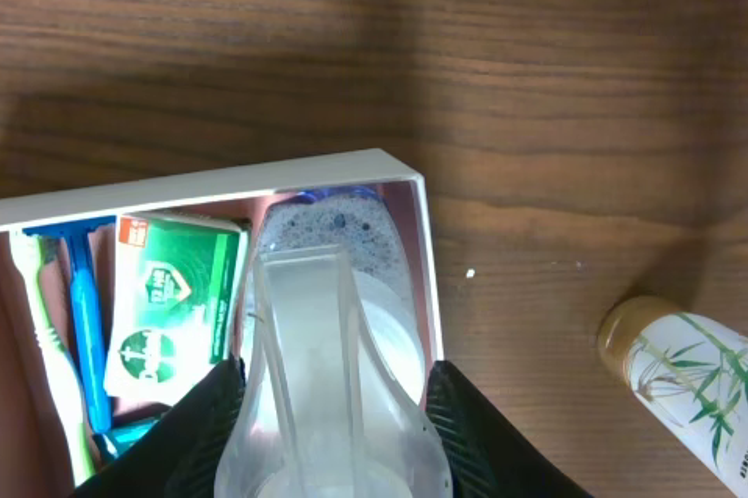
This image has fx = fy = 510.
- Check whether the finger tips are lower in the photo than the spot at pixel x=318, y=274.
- yes
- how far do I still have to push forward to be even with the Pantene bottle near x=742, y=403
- ~6.6 cm
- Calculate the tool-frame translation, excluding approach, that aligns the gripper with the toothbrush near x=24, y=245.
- left: 13.4 cm, down: 3.1 cm
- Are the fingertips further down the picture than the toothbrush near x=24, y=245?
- yes
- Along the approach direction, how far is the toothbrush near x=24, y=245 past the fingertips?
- ~11.9 cm
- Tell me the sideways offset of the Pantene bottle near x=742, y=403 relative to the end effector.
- right: 14.7 cm
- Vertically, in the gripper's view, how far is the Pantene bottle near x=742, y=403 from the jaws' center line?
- down: 6.6 cm
